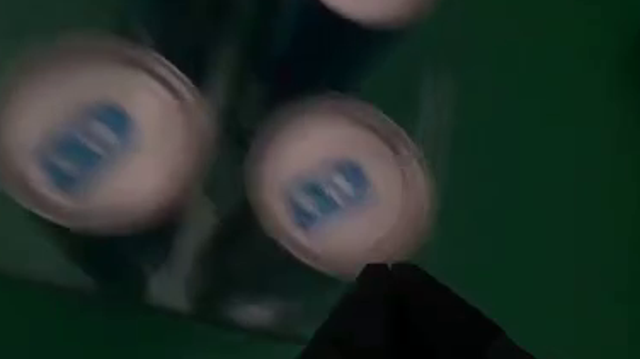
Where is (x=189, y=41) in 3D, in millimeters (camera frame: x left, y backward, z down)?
(71, -305, -75)

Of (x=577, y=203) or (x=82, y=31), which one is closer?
(x=82, y=31)

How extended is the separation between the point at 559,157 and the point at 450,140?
0.271 ft

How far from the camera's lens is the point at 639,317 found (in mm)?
349

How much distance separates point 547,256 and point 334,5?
0.785ft

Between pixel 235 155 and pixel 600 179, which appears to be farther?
pixel 600 179

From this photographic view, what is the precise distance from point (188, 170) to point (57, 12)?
19.0 centimetres

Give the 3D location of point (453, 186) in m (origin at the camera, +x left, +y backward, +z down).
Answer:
(-0.081, -0.332, 0.004)

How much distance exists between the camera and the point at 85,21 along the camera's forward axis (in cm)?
29.1

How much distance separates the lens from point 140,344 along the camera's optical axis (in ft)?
0.847

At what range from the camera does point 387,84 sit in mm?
337

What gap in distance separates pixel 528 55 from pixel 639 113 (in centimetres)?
9.9

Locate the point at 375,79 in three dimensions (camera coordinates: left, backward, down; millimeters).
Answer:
(-34, -336, -61)

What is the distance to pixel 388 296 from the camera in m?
0.087

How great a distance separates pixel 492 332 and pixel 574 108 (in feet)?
1.144

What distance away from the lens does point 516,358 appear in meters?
0.066

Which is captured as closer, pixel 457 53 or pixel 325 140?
pixel 325 140

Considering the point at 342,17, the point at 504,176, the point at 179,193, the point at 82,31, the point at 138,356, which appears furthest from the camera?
the point at 504,176

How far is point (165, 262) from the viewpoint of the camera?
0.271m

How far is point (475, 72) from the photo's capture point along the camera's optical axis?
361 mm

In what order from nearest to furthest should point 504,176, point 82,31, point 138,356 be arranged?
1. point 138,356
2. point 82,31
3. point 504,176

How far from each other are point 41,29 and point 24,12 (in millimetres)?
12

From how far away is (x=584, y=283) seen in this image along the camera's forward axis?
1.126 feet
